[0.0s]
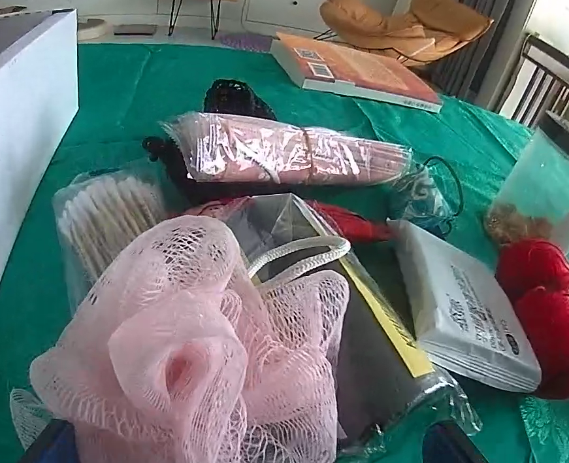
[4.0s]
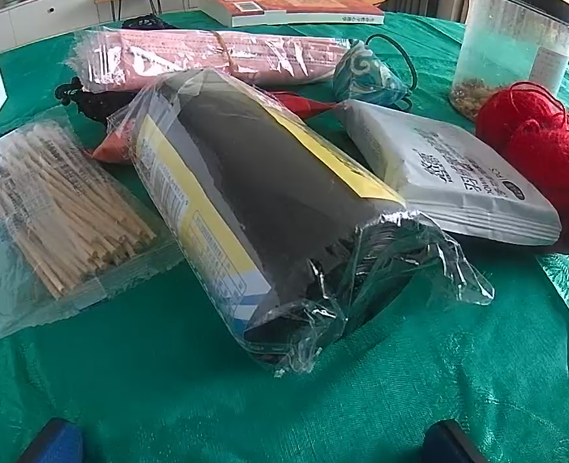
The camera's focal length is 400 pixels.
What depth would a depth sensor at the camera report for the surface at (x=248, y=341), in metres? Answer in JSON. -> {"estimate_m": 0.094}
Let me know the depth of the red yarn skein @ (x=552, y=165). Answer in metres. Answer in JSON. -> {"estimate_m": 0.149}
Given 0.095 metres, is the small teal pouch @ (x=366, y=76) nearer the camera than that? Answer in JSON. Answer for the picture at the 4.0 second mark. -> {"estimate": false}
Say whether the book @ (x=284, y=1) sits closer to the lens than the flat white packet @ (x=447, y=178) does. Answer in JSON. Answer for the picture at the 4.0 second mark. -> {"estimate": false}
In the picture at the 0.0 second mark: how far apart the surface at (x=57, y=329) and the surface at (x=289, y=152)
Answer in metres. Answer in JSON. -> {"estimate_m": 0.161}
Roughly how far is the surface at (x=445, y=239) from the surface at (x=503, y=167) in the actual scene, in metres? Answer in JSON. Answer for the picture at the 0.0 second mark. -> {"estimate_m": 0.237}
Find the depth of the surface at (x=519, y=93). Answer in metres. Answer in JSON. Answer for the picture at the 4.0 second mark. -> {"estimate_m": 0.195}
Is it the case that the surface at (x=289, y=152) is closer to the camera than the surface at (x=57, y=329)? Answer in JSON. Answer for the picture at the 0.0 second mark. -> {"estimate": false}
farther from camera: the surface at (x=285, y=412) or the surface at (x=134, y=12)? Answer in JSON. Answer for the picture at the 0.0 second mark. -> {"estimate": "surface at (x=134, y=12)"}
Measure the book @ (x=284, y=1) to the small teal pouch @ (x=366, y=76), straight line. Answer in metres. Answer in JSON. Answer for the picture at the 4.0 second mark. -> {"estimate_m": 0.289}
